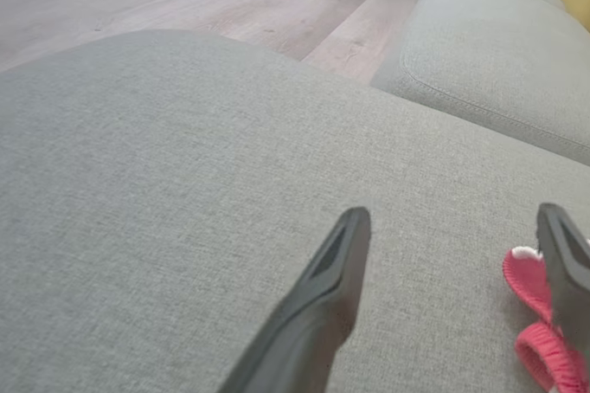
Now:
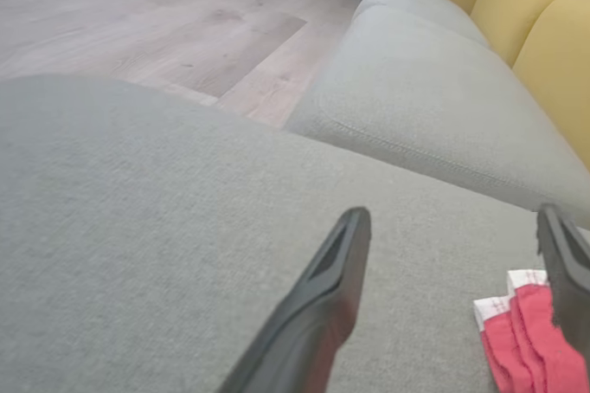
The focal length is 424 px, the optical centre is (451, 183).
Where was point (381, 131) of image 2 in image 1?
[466, 93]
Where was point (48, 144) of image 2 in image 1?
[172, 92]
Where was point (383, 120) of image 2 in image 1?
[469, 82]
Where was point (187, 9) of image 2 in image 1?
out of view
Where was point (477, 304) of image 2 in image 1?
out of view
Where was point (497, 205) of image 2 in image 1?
out of view
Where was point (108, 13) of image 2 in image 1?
out of view
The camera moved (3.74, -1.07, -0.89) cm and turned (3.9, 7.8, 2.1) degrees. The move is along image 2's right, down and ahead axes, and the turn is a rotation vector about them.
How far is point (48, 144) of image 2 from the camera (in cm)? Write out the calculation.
Match in image 1: (172, 92)
Lens distortion: too large to triangulate
Estimated depth ≈ 28.2 cm
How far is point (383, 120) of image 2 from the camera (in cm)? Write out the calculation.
Match in image 1: (469, 82)
Lens distortion: small
With the camera's turn undone = (469, 82) rotated by (-3.9, -7.8, -2.1) degrees = (408, 112)
Disparity in x = 408 - 383 = 25 px
Pixels from centre = 408 - 451 = -43 px
Depth = (focal length · move right - pixels from centre · move ahead) / disparity = (424 · 3.74 - (-43) · (-0.89)) / 25 = (1585.76 - 38.27) / 25 = 1547.49 / 25 = 61.9 cm
